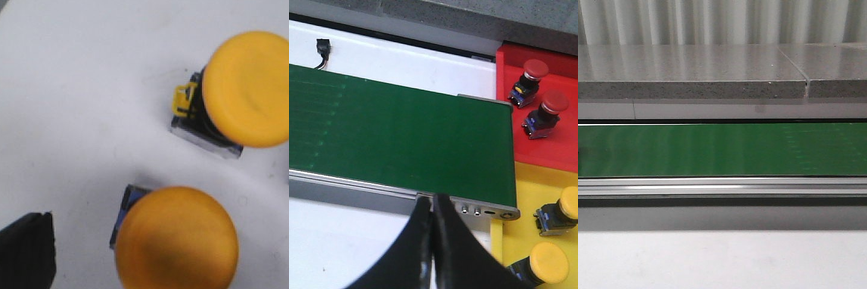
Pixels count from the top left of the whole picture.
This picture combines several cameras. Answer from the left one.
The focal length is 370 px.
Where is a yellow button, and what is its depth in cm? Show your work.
Location: (175, 250)
Endpoints: (113, 250), (238, 254)
Span in the image = √((238 - 113)² + (254 - 250)²) = 125 px
Physical span ≈ 3.9 cm
Distance from the camera = focal length × physical span / span in the image = 370 × 3.9 / 125 = 11.5 cm
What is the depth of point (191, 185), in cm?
19.2
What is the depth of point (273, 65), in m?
0.124
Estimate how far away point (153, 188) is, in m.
0.189
